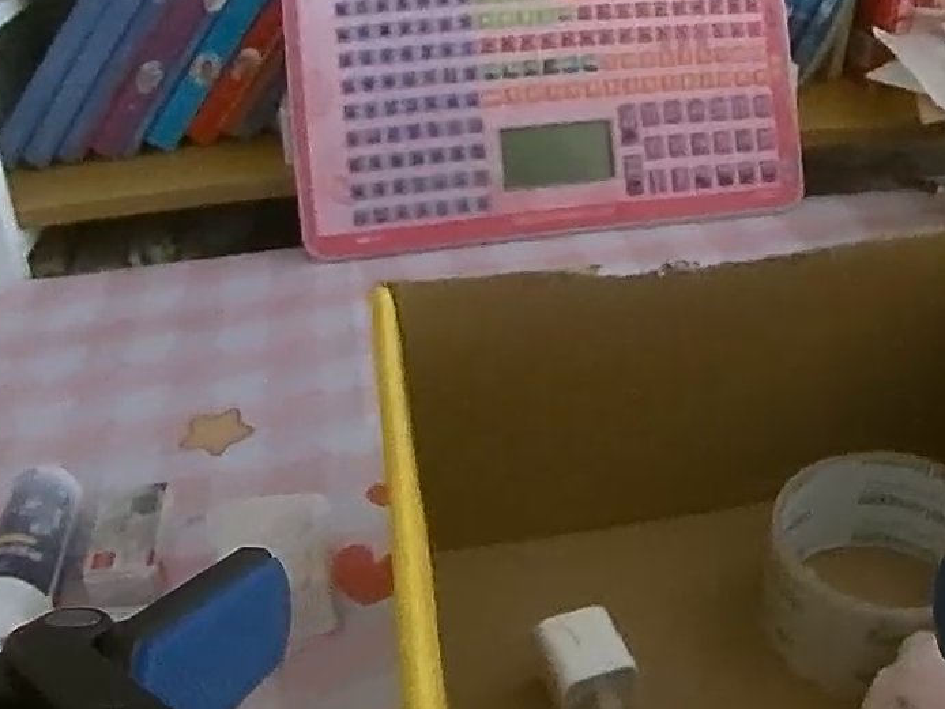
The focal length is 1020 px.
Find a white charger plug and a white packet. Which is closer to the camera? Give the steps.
White charger plug: pixel (586, 659), depth ≈ 29.7 cm
White packet: pixel (307, 543), depth ≈ 34.3 cm
Compare the depths: 29.7 < 34.3
Answer: white charger plug
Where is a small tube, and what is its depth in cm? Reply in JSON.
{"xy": [27, 550], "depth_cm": 32.5}
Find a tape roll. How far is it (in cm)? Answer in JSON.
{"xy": [817, 598], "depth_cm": 29.8}
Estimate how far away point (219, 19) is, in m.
0.607
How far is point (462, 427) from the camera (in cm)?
34.8
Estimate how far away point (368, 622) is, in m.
0.345
